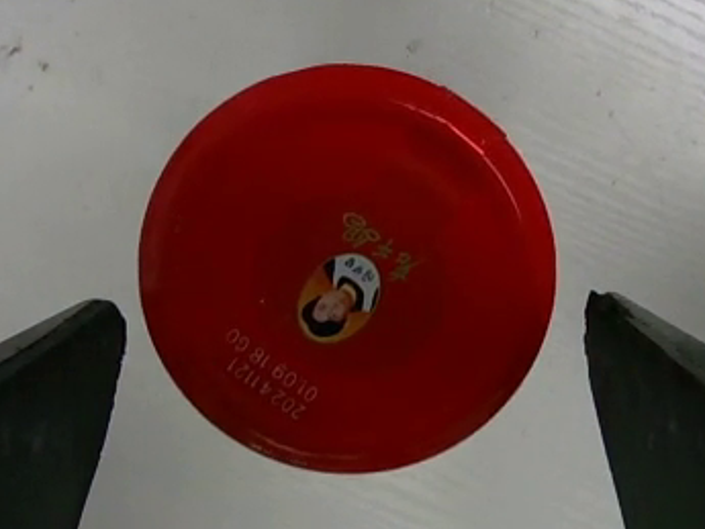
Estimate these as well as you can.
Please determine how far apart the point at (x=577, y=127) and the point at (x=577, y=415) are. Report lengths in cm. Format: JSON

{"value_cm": 9.5}

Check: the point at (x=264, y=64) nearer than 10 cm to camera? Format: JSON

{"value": false}

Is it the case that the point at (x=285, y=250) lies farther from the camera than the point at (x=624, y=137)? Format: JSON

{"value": false}

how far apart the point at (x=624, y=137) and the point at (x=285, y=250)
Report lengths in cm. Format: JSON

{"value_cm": 16.4}

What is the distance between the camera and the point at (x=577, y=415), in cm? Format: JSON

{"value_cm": 26.8}

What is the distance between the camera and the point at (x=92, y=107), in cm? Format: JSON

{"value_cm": 25.8}

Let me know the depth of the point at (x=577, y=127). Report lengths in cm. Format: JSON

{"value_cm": 25.0}

